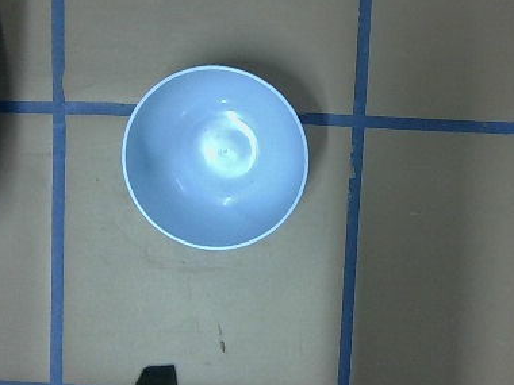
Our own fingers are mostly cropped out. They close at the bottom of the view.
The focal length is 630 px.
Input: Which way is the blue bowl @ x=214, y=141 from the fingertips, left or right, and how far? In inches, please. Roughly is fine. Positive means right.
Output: -4
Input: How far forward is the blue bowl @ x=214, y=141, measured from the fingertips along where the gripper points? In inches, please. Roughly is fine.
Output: 14
